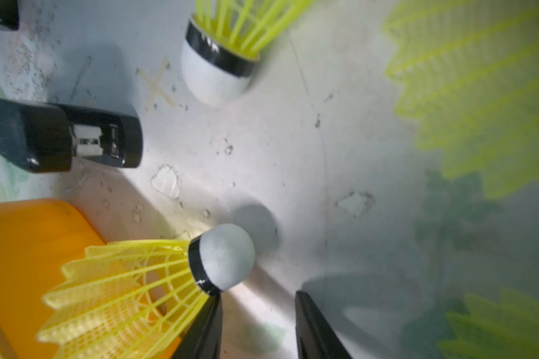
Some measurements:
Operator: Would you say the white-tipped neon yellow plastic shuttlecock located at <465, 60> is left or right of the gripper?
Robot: right
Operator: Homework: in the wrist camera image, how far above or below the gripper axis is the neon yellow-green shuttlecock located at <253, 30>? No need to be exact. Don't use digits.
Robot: four inches up
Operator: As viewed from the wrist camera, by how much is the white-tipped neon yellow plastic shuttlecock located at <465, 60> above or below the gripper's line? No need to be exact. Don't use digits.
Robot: four inches up
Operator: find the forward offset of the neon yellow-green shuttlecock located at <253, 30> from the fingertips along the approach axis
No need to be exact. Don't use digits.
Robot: one inch
